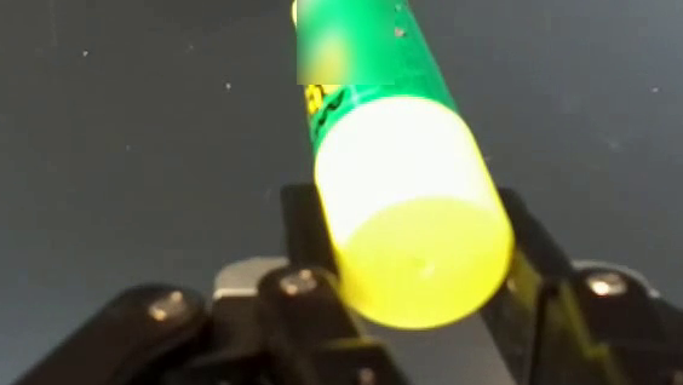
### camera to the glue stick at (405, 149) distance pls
0.153 m

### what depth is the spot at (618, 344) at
0.111 m

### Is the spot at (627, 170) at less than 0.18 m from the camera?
No

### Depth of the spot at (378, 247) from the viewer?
0.147 m

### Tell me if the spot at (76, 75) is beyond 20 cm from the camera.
Yes

